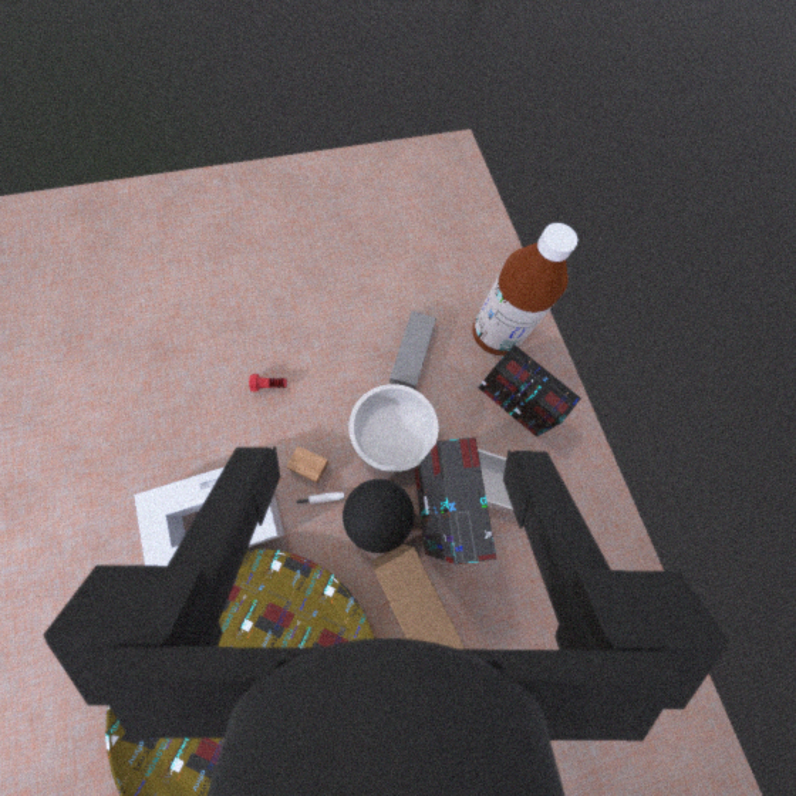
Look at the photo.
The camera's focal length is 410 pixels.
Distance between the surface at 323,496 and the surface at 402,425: 0.12 m
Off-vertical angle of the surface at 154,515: 90°
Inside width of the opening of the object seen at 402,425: 0.09 m
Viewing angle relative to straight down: 19°
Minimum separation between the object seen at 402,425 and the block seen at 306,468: 0.03 m
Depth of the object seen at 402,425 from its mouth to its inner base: 0.03 m
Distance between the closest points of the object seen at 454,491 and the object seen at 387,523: 0.01 m
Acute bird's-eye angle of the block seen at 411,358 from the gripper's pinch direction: 74°
